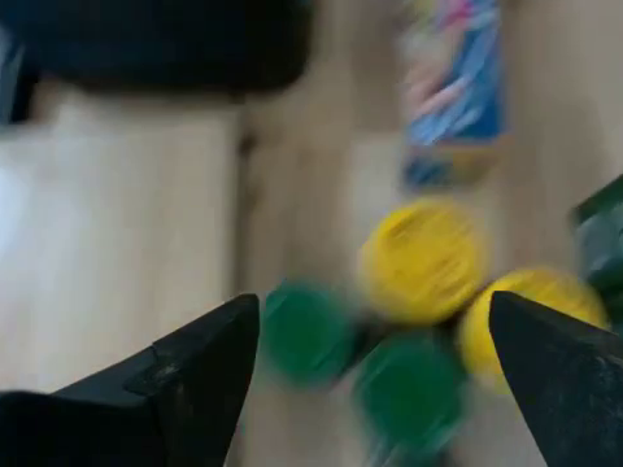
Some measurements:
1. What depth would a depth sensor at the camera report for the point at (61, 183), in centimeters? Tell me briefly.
Roughly 29.5 centimetres.
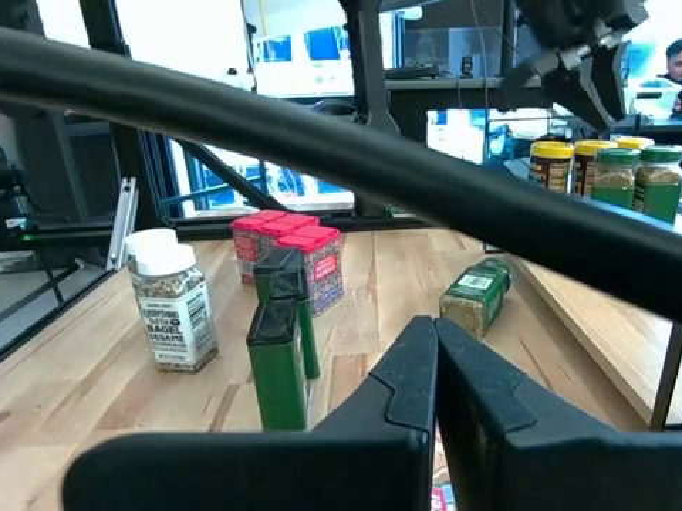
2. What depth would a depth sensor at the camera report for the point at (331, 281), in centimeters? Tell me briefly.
Roughly 52.1 centimetres.
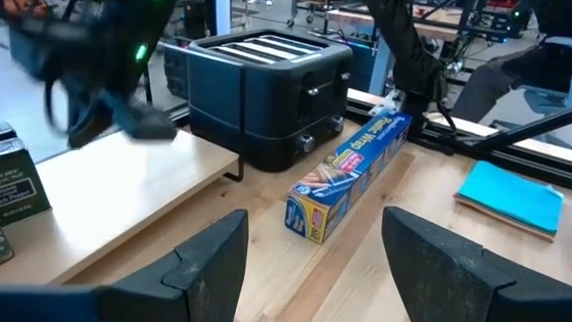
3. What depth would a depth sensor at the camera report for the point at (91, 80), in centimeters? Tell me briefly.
Roughly 29.5 centimetres.
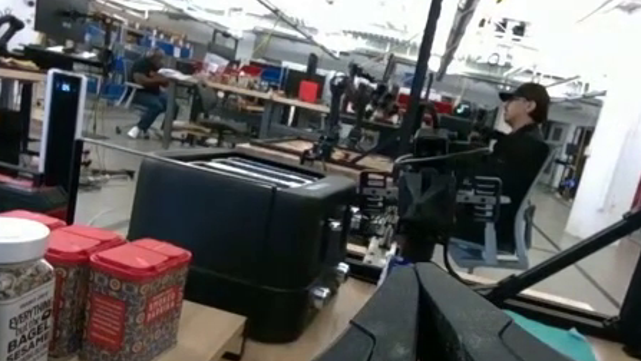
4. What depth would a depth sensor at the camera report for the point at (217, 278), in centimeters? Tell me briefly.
Roughly 50.9 centimetres.
